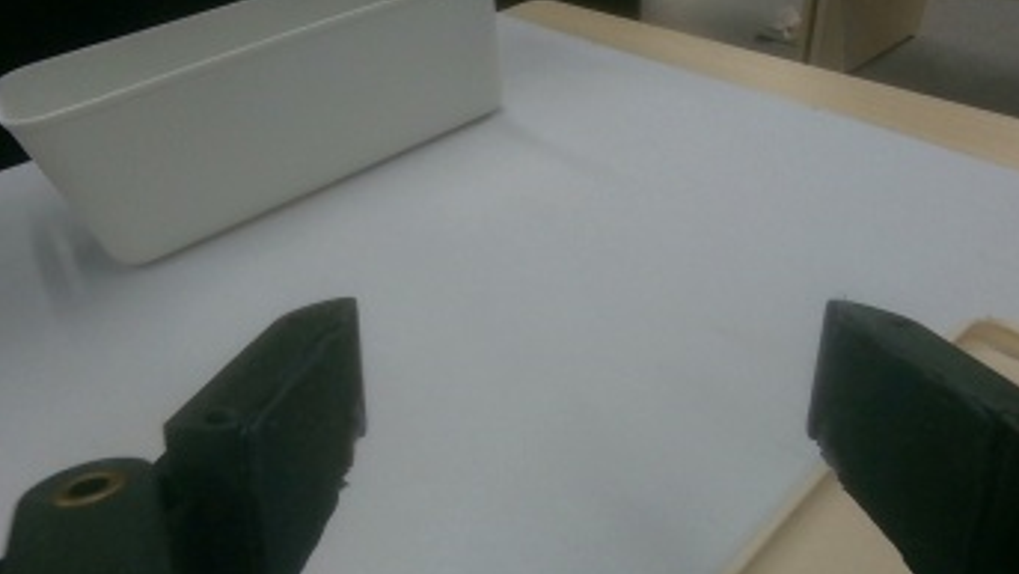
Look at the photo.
How long is the white bin at (x=182, y=123) in actual size?
[A] 26 cm [B] 95 cm [C] 49 cm [D] 13 cm
-> A
